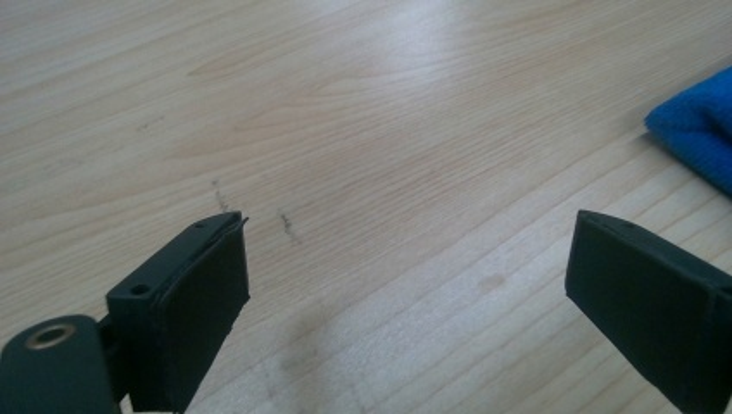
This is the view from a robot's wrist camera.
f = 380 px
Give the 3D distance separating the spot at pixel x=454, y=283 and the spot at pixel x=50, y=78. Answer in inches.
Straight line: 9.8 inches.
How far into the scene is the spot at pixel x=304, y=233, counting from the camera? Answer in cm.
Roughly 14.6 centimeters from the viewpoint.
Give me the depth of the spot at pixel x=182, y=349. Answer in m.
Maybe 0.065 meters.
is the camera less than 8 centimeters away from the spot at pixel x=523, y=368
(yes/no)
no
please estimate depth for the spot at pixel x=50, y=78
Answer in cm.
The depth is 21.3 centimeters.
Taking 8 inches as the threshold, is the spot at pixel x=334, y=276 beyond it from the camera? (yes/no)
no
